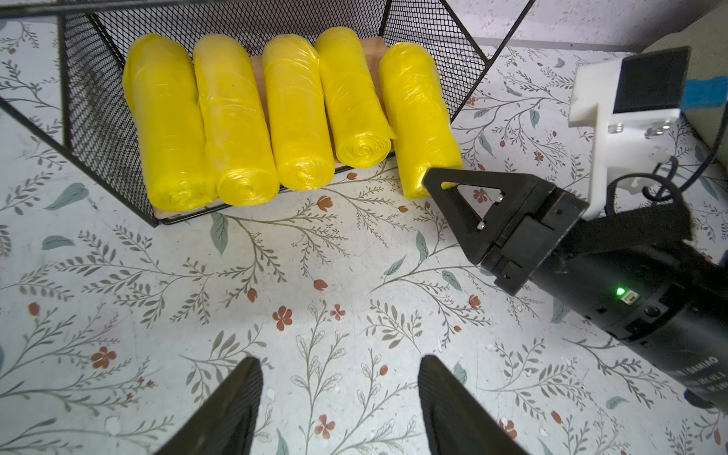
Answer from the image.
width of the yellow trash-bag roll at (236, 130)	4 cm
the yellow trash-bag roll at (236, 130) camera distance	18 cm
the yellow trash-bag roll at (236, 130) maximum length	15 cm
